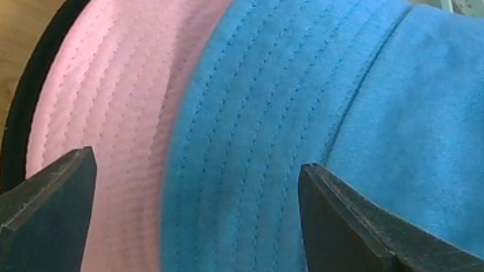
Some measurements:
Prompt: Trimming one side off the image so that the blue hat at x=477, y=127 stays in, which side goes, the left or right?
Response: left

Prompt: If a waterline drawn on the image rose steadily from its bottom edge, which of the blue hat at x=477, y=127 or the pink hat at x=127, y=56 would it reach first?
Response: the blue hat

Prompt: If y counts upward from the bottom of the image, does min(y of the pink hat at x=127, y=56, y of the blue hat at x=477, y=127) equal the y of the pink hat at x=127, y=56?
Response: no

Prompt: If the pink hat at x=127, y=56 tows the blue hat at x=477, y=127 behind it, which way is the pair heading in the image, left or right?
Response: left

